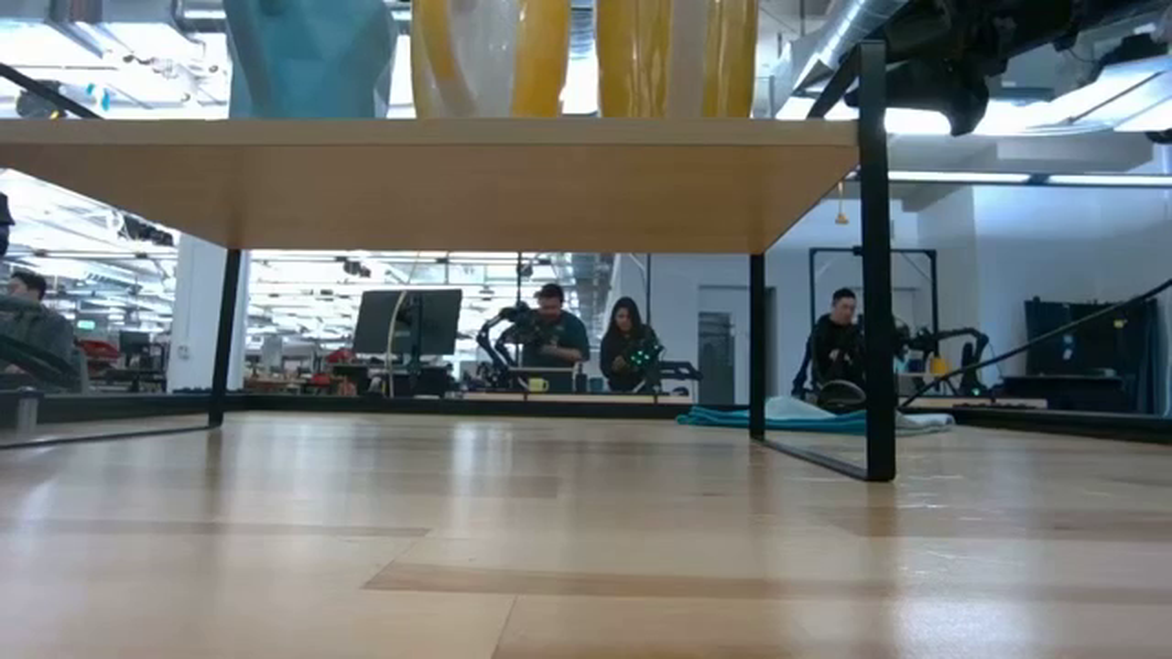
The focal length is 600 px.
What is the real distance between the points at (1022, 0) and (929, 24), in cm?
5.7
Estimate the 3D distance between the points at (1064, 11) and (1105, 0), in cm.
2.3
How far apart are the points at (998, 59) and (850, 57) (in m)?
0.100
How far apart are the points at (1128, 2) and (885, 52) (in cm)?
14.8
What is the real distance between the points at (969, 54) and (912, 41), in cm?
6.1
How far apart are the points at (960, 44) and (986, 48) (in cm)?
2.0
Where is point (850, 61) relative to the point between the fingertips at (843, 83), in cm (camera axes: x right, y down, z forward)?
-0.8, -0.4, -3.0
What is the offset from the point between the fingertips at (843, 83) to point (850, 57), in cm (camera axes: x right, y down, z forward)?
-0.7, -0.7, -3.0
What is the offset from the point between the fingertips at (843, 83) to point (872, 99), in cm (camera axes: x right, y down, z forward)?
2.8, 0.9, 1.0
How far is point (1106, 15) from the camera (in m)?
0.399
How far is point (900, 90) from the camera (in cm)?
47.4
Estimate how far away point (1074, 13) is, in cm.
39.2
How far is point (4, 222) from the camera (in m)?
0.403
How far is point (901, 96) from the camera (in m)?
0.473
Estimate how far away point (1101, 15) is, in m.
0.398
